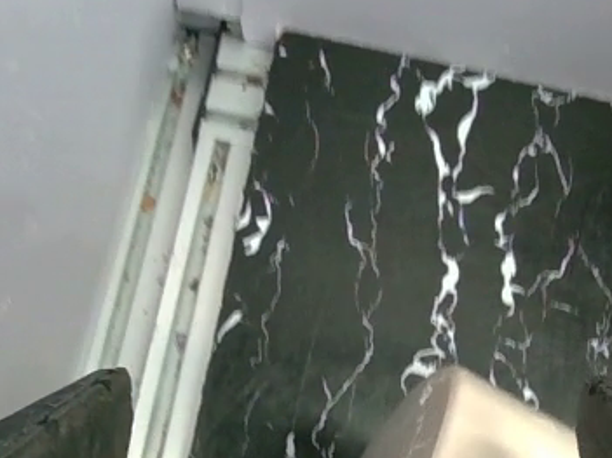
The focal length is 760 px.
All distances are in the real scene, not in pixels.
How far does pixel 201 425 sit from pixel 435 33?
9.97 inches

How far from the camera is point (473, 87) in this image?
0.451m

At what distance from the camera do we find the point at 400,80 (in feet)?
1.474

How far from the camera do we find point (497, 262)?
412mm

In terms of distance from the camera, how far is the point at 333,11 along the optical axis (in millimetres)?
438

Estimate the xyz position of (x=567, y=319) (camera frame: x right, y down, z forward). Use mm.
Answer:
(145, 50, 403)

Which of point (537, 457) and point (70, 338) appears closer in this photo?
point (537, 457)

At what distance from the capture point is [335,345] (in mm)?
389

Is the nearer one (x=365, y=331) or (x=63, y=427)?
(x=63, y=427)

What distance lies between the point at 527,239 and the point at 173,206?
204 millimetres

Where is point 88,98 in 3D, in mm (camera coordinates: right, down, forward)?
(-90, -54, 329)

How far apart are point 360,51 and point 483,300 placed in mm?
165

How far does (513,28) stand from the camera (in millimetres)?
424

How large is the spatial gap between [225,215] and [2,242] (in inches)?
6.97

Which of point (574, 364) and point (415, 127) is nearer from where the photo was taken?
point (574, 364)

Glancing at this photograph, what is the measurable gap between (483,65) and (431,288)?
5.63 inches

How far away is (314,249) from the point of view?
0.407m

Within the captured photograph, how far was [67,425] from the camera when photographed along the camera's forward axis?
12.0 centimetres

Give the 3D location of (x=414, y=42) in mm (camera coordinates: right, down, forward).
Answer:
(64, -108, 448)

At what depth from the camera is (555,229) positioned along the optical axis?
422 millimetres

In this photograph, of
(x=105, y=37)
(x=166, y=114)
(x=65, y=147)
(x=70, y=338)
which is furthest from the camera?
(x=166, y=114)

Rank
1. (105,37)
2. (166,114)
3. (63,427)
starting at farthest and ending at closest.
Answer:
(166,114) → (105,37) → (63,427)

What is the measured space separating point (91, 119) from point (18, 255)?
0.274ft
